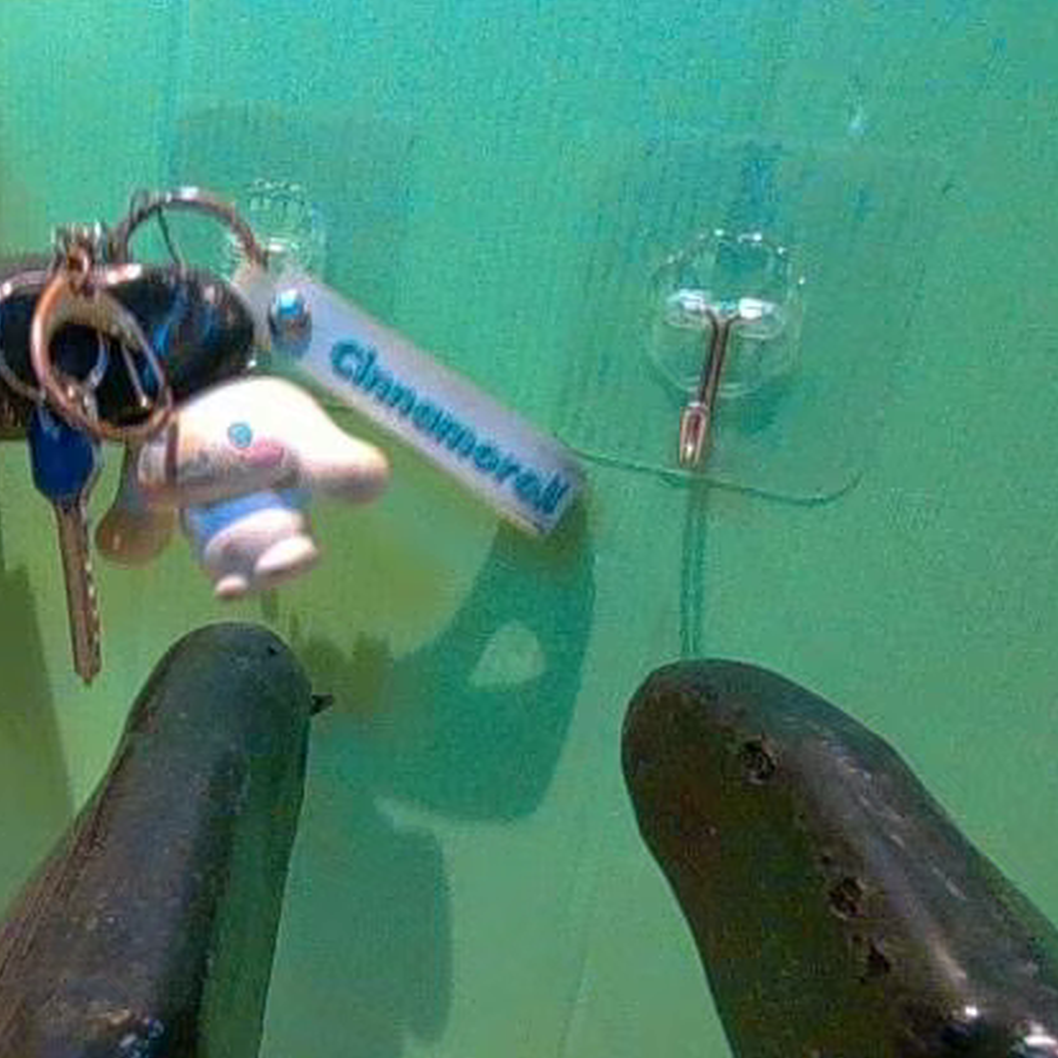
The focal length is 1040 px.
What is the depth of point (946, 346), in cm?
15.4
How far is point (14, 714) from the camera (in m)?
0.270
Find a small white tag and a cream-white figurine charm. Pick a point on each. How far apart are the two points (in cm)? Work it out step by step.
Small white tag: at (356, 361), depth ≈ 17.8 cm
Cream-white figurine charm: at (244, 456), depth ≈ 16.8 cm
Gap across the image ≈ 2.5 cm
Depth gap = 17.8 - 16.8 = 1.0 cm
Total distance = √(gap across the image² + depth gap²) = √(2.5² + 1.0²) = 2.7 cm
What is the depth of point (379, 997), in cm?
23.2
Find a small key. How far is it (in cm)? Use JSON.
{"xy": [62, 456], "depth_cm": 16.6}
